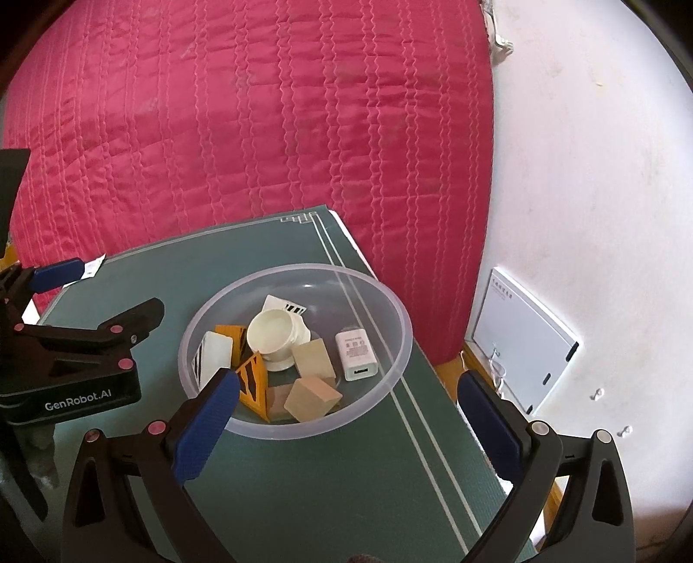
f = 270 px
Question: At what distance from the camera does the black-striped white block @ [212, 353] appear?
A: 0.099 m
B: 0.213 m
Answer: B: 0.213 m

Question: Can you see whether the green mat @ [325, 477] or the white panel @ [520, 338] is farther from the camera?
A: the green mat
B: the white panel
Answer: B: the white panel

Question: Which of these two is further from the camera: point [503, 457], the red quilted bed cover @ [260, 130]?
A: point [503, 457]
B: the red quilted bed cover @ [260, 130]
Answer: B: the red quilted bed cover @ [260, 130]

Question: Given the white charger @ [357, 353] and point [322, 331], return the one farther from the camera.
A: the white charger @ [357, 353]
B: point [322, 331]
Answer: B: point [322, 331]

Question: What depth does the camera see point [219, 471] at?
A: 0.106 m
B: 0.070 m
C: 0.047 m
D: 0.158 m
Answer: D: 0.158 m

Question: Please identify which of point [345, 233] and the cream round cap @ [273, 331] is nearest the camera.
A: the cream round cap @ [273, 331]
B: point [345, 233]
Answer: A: the cream round cap @ [273, 331]

